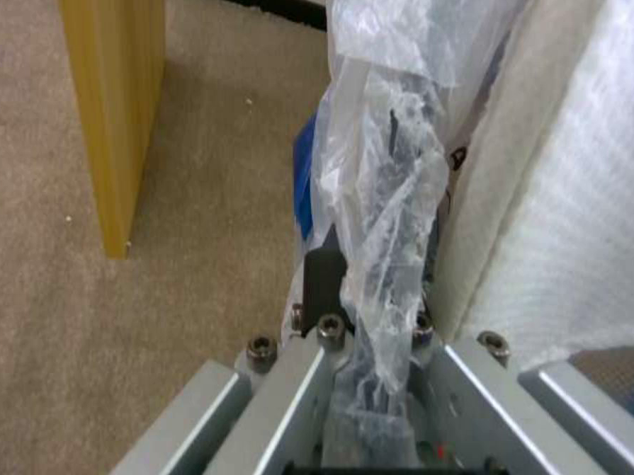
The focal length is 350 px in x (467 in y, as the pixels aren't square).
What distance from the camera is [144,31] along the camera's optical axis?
0.51 metres

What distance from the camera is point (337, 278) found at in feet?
0.34

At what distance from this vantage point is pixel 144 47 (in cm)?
52.6

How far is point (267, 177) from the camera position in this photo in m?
0.66

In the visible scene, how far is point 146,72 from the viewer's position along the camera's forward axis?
0.54 meters

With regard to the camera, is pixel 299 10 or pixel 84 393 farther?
pixel 299 10

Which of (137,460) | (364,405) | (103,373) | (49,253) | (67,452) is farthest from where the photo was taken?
(49,253)

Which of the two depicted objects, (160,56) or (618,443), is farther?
(160,56)

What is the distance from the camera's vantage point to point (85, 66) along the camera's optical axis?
328mm

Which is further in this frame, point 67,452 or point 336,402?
point 67,452

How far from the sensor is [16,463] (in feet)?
1.16

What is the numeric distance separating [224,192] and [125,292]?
0.676ft

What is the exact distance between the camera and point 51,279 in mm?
450

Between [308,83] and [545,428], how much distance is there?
0.86 metres

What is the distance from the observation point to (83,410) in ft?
1.28

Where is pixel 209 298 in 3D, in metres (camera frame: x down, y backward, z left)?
(0.067, -0.506, 0.158)

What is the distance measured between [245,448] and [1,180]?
62.3 cm

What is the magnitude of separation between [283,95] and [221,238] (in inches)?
14.03

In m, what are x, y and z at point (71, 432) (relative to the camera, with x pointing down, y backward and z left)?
(0.163, -0.378, 0.273)

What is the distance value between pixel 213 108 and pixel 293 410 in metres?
0.71

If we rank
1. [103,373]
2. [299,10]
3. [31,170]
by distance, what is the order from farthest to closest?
1. [299,10]
2. [31,170]
3. [103,373]

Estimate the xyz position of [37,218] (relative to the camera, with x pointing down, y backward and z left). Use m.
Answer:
(-0.020, -0.484, 0.394)

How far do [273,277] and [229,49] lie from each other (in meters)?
0.49
